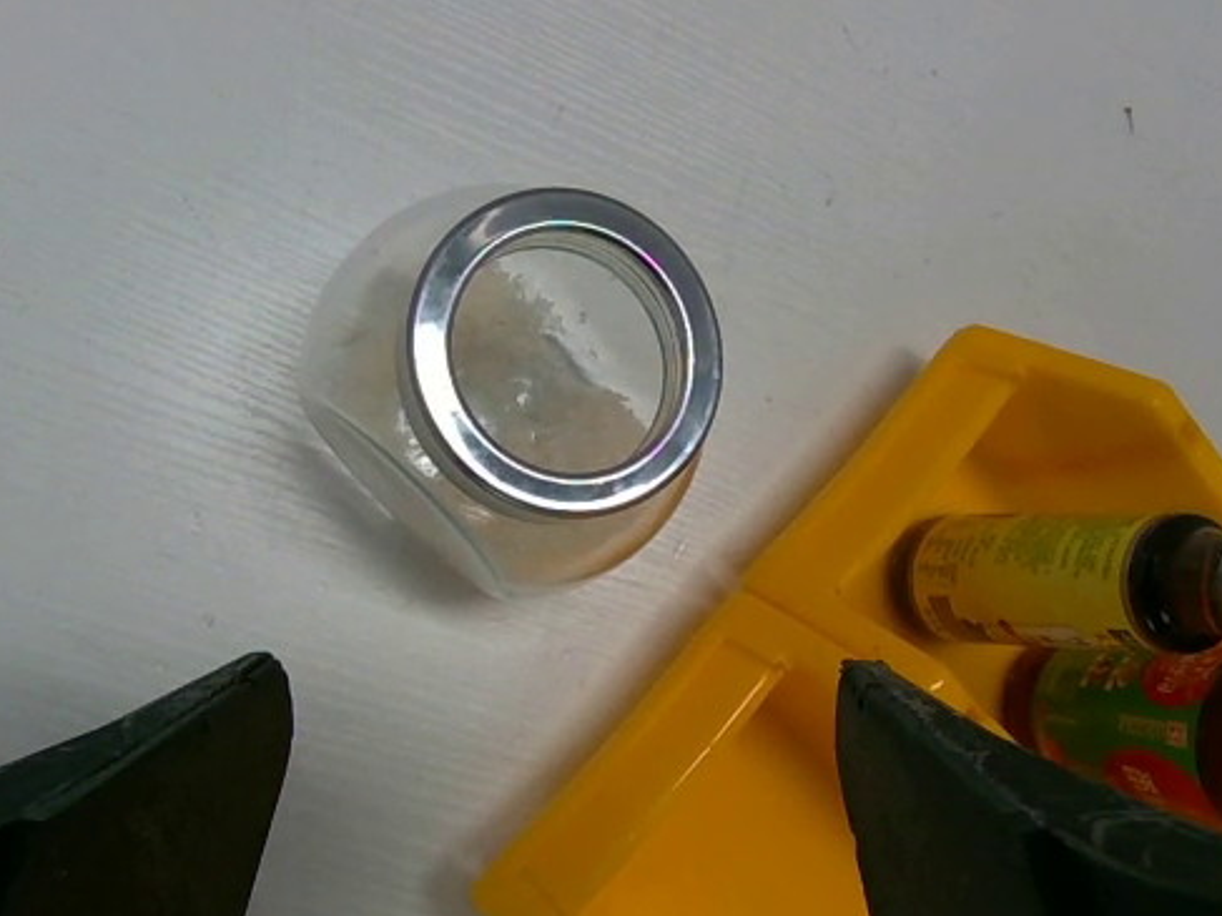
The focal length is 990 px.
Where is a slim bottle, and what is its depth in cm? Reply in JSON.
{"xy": [1173, 583], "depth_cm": 23.9}
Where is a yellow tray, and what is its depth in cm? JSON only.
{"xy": [681, 897], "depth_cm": 31.8}
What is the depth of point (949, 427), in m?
0.305
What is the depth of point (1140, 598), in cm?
24.6
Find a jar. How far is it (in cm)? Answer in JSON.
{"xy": [515, 360], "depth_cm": 20.2}
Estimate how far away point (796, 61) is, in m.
0.334
